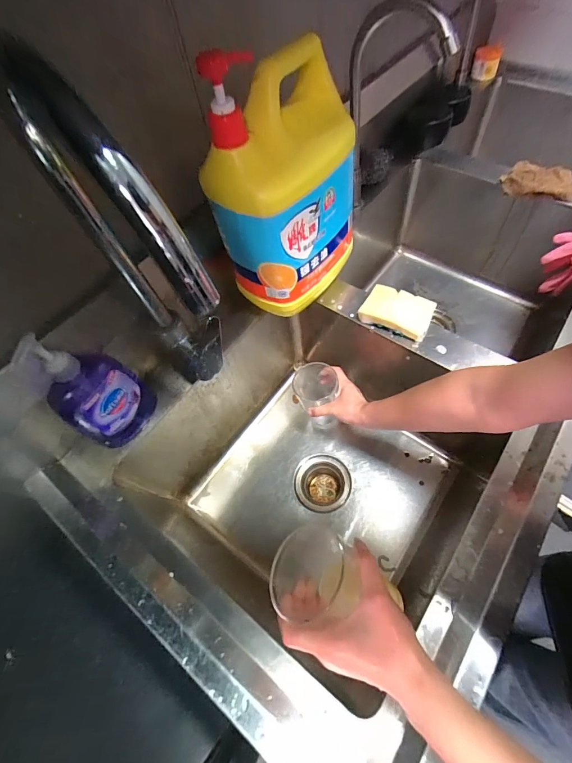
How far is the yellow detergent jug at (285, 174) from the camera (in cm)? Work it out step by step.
Edges: (280, 49), (287, 317)
Real size ≈ 35.8 cm
Size in pixels = √((287 - 280)² + (317 - 49)²) = 268 px
Focal length ≈ 340 px
Depth = focal length · real size / size in pixels = 340 · 35.8 / 268 = 45.4 cm
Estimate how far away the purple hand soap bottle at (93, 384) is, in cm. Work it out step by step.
Edges: (20, 342), (144, 426)
Real size ≈ 18.4 cm
Size in pixels = √((144 - 20)² + (426 - 342)²) = 150 px
Depth = focal length · real size / size in pixels = 340 · 18.4 / 150 = 41.7 cm
